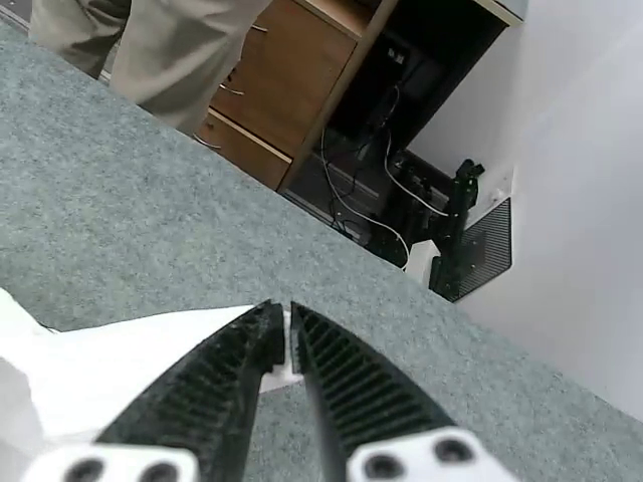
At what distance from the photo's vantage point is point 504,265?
37.57 inches

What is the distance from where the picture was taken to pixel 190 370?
0.100 metres

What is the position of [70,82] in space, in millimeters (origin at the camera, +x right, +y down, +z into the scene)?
(-240, -149, 449)

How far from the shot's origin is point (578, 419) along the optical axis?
457mm

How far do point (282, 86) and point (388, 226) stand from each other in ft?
1.694

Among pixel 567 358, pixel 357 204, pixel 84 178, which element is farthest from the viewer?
pixel 357 204

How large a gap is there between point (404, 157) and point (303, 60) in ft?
1.860

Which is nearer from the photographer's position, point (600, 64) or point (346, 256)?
point (346, 256)

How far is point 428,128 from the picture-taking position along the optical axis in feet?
4.330

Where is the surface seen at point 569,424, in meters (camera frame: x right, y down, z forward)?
(0.249, 0.186, 0.450)

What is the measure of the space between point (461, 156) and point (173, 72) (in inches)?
35.28

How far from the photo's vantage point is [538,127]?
3.484 ft

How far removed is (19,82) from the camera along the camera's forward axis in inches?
16.86

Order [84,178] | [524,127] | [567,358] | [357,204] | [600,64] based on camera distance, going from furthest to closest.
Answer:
[357,204]
[524,127]
[600,64]
[567,358]
[84,178]

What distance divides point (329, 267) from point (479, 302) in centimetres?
63.8

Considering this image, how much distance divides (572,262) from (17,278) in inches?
30.98

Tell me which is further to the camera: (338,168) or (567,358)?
(338,168)

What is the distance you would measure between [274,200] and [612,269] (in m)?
0.546

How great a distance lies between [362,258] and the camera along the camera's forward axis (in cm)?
46.3

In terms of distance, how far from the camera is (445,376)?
1.395ft

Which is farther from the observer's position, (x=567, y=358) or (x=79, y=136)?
(x=567, y=358)

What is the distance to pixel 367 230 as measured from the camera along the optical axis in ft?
4.341

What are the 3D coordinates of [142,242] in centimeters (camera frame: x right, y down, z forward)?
(-14.6, 0.6, 38.4)
